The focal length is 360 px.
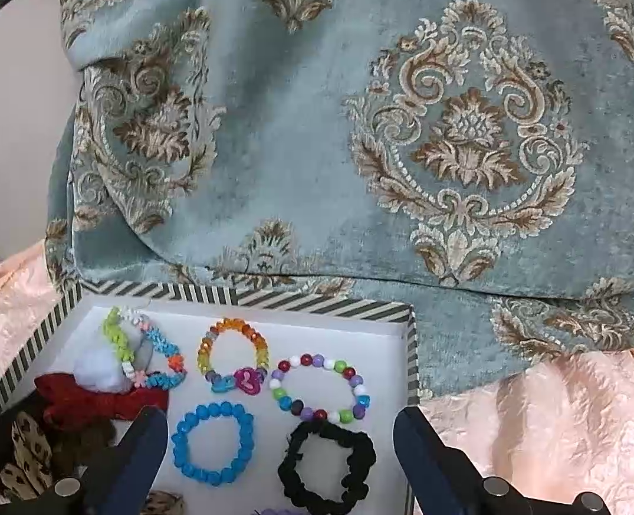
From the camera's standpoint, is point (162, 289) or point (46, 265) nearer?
point (162, 289)

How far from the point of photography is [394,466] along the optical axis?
198 millimetres

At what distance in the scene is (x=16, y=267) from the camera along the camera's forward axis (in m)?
0.41

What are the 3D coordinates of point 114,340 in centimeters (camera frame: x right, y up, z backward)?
(-15.2, -5.9, -23.8)

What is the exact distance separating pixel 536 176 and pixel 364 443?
0.851 feet

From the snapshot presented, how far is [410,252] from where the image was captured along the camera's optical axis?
0.31 metres

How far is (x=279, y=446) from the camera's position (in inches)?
8.39

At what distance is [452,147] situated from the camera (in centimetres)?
28.9

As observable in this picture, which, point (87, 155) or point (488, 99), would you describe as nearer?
point (488, 99)

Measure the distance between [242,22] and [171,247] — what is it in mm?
242

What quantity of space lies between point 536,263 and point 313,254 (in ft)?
0.67

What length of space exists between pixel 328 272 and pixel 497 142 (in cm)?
19.2

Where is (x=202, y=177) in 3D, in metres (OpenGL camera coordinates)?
(-0.109, 0.080, -0.337)

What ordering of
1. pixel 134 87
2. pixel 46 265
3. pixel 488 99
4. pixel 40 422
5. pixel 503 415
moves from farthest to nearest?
pixel 46 265
pixel 134 87
pixel 488 99
pixel 503 415
pixel 40 422

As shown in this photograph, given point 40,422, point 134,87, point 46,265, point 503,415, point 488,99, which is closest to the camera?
point 40,422

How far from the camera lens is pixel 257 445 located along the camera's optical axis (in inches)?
8.42

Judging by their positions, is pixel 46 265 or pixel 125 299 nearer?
pixel 125 299

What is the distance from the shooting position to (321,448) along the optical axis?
21.1 cm

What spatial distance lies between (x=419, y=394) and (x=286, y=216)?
198mm

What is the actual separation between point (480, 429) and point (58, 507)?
0.25m

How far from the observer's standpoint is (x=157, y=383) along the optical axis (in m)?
0.24

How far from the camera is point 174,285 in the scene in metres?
0.30

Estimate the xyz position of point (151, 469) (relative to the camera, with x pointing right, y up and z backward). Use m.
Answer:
(-0.047, -0.060, -0.083)
